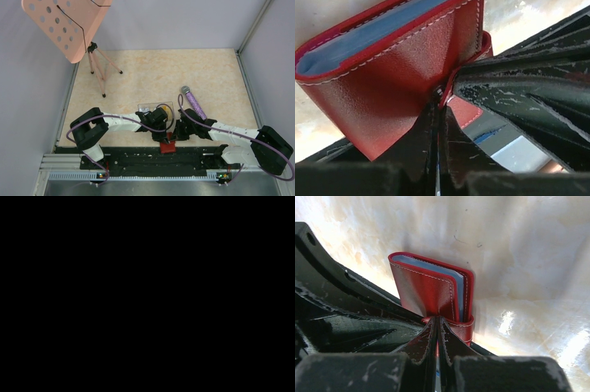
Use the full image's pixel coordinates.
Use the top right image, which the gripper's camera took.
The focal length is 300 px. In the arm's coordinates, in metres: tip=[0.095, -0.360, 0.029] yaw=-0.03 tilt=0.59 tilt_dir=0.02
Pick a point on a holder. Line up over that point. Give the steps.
Holder: pixel (416, 64)
Where the gripper would land: (417, 88)
Gap right in the picture ≈ -0.009 m
Gap up in the picture ≈ 0.041 m
Picture right, in the arm's axes = (cos(yaw), sin(yaw)) = (cos(-0.03), sin(-0.03)) = (1.000, -0.030)
Picture up, in the arm's axes = (-sin(yaw), cos(yaw)) = (0.030, 1.000)
Move = gap right × picture right + gap up × picture up = -0.009 × (1.000, -0.030) + 0.041 × (0.030, 1.000) = (-0.008, 0.041) m
New position = tip + move = (0.095, -0.360) + (-0.008, 0.041) = (0.087, -0.319) m
Distance to move = √((-0.008)² + 0.041²) = 0.042 m
Lined up before the move (within 0.02 m)? 0.042 ≥ 0.02, so no
